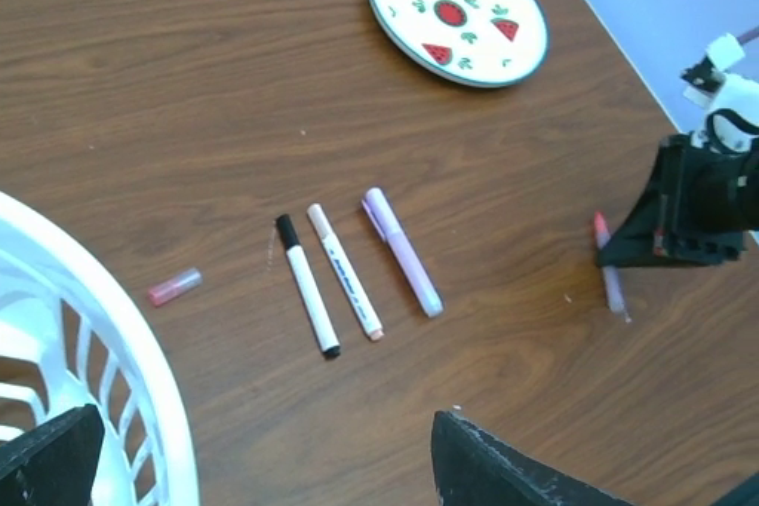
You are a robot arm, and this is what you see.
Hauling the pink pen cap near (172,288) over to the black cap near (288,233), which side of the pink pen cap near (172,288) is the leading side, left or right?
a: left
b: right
b
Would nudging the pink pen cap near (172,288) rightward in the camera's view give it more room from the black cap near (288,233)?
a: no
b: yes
a
